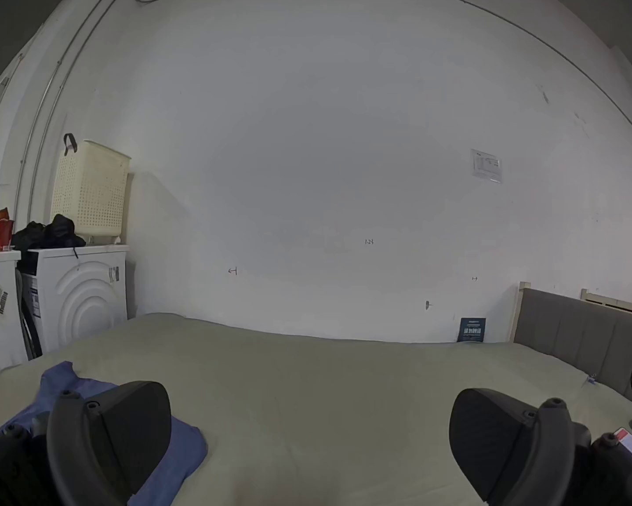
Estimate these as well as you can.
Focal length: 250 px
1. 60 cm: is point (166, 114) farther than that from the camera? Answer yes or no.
yes
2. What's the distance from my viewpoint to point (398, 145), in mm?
That's 1151 mm.
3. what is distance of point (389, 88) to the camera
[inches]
45.1 in, roughly.
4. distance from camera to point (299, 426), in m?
It's roughly 0.463 m from the lens.
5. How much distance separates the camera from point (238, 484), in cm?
27.7 cm.
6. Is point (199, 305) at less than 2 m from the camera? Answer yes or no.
yes
